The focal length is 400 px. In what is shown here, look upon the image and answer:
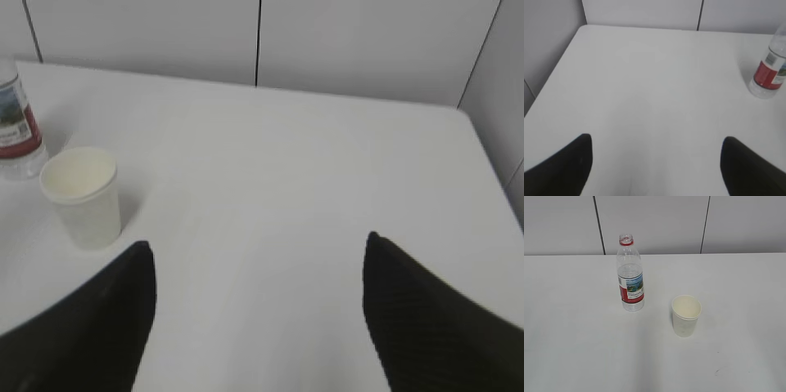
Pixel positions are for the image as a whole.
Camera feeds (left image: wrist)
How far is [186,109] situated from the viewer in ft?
2.097

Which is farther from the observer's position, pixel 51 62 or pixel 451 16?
pixel 51 62

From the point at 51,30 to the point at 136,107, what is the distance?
23.5 cm

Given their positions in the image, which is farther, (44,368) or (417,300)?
(417,300)

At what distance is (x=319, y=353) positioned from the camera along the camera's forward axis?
0.357 m

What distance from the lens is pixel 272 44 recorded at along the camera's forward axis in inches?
27.12

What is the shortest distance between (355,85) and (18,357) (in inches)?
28.45

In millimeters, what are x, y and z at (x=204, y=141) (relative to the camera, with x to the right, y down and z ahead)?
(-85, -58, 580)

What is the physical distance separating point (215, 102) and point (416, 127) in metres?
0.325

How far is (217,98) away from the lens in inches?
26.37

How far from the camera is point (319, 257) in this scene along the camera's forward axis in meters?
0.435

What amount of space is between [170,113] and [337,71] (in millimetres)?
302

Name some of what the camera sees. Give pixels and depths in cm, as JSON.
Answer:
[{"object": "cup", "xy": [82, 196], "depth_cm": 36.6}]

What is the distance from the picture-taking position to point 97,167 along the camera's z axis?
0.421m

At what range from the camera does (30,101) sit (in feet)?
2.051

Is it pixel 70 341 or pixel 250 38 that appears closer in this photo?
pixel 70 341

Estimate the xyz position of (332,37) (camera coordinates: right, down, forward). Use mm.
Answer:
(115, -241, 673)

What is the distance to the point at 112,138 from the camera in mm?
570
